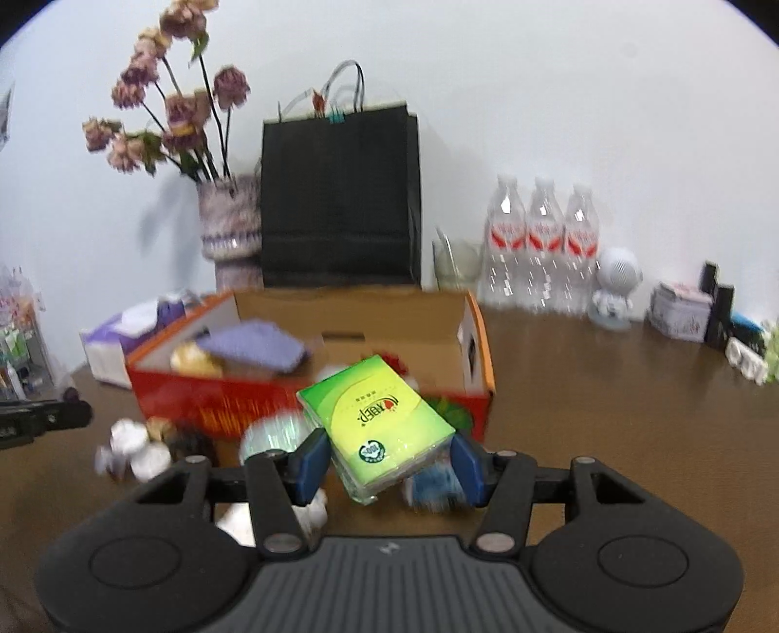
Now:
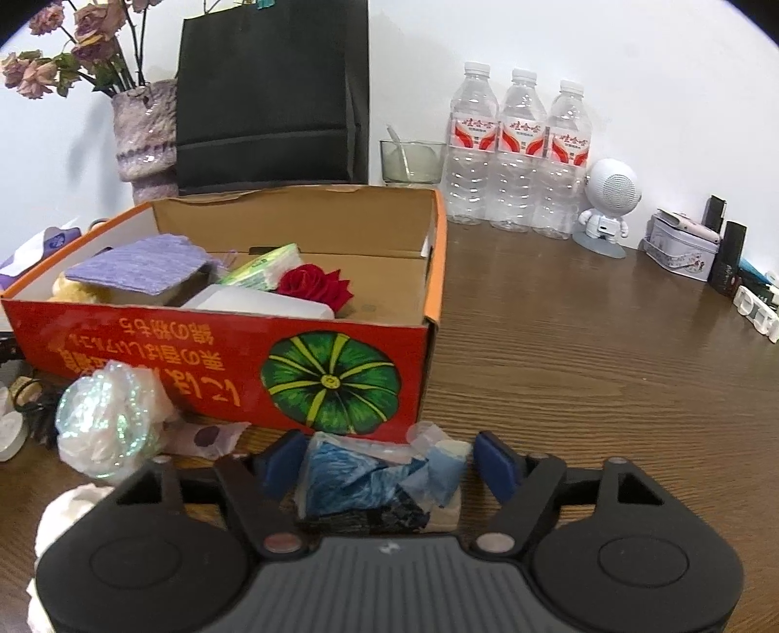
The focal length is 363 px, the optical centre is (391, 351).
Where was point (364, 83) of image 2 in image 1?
[418, 192]
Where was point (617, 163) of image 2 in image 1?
[621, 250]
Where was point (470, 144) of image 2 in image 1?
[504, 244]
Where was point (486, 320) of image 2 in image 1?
[519, 388]
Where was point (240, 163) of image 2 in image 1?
[319, 258]
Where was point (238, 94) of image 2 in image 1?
[317, 199]
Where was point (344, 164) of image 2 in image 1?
[406, 263]
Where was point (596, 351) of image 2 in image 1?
[597, 406]
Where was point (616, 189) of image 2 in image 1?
[620, 273]
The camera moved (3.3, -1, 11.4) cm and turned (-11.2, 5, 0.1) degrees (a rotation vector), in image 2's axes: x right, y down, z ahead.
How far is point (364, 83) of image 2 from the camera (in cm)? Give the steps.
Match in image 1: (418, 192)
Lens distortion: too large to triangulate
Estimated depth ≈ 37.6 cm
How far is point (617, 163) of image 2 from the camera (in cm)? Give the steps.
Match in image 1: (621, 250)
Lens distortion: too large to triangulate
Estimated depth ≈ 36.8 cm
